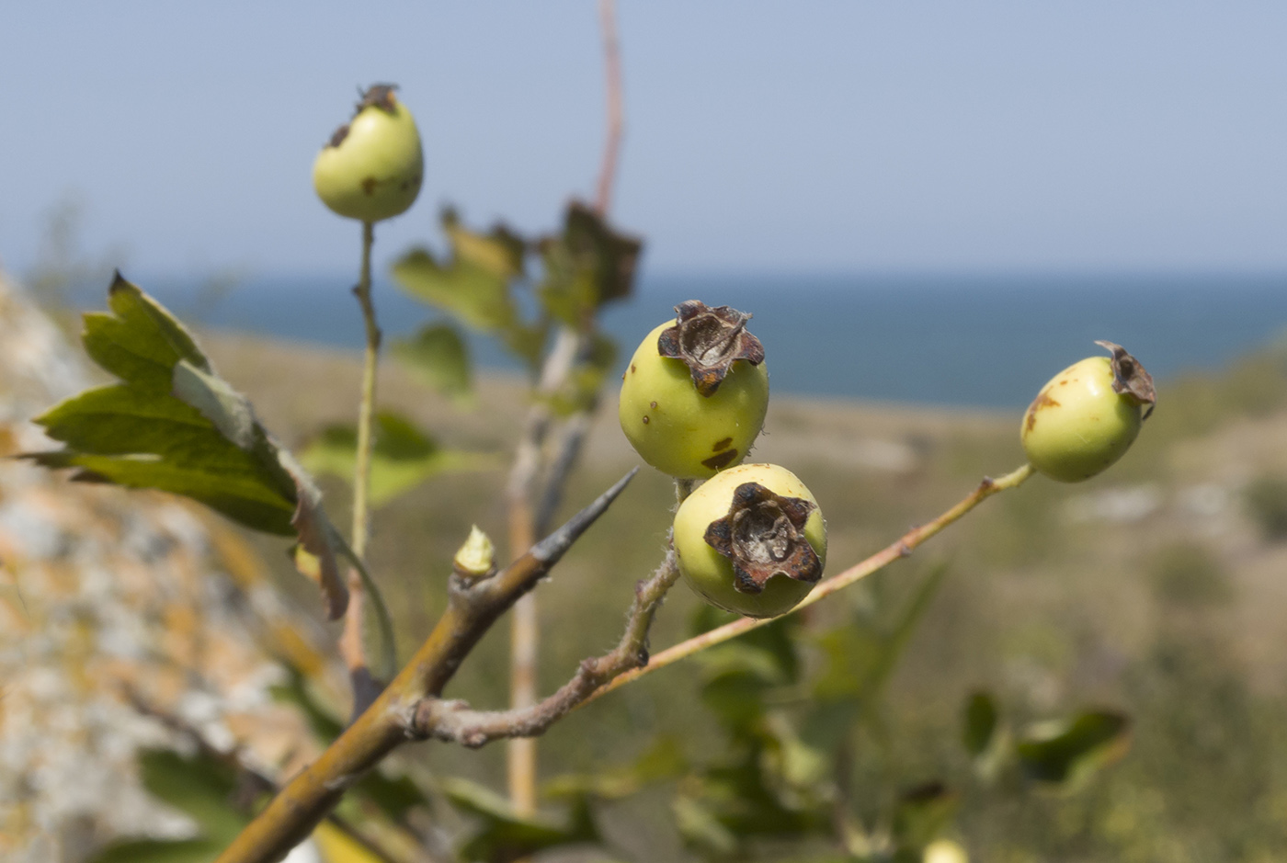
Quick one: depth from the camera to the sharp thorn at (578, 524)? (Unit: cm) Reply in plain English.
The estimated depth of the sharp thorn at (578, 524) from the camera is 9.7 centimeters.

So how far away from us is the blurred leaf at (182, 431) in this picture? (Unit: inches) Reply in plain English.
The blurred leaf at (182, 431) sits 4.8 inches from the camera.

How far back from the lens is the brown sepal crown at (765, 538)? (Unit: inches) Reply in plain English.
The distance from the camera to the brown sepal crown at (765, 538) is 3.6 inches.

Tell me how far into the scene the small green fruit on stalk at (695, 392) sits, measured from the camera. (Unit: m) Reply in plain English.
The range from the camera to the small green fruit on stalk at (695, 392) is 0.098 meters.

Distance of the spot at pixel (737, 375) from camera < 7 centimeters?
no

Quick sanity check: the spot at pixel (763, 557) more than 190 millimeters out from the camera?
no

